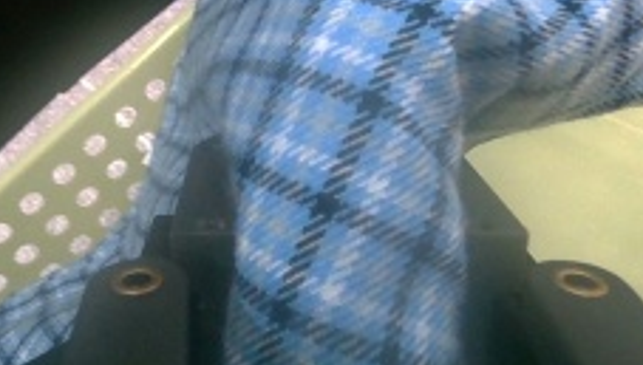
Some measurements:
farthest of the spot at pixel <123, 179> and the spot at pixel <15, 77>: The spot at pixel <15, 77>
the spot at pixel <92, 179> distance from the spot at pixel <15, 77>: 74 cm
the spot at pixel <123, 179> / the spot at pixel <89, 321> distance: 18 cm
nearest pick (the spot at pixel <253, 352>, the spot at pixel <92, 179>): The spot at pixel <253, 352>
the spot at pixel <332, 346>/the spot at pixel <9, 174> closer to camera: The spot at pixel <332, 346>
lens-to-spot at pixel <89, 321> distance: 6 cm
